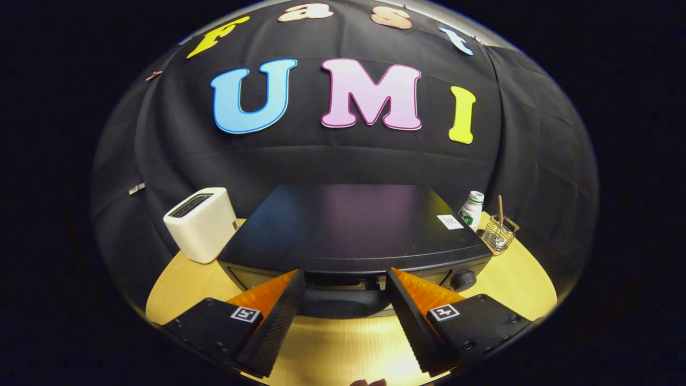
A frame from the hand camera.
**Question:** How far does the camera sit from the round control knob at (463, 280)? Report lengths in centimetres. Digits only.
**Answer:** 15.6

**Question:** how about the small white bottle at (471, 209), is it farther than 72 centimetres from the camera
Return a boolean.
**Answer:** False

**Question:** What is the true 3D distance from the black toaster oven at (348, 225) to the point at (343, 304)? Report lengths in centimetres. Digits only.
**Answer:** 11.1

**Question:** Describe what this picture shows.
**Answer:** A fisheye view shows two gripper fingers in front of a black boxy appliance on a round yellowish table, with a white toaster-like object, a small bottle and a wire basket beside it, and colorful letters reading "Fast UMI" on a black curtain behind.

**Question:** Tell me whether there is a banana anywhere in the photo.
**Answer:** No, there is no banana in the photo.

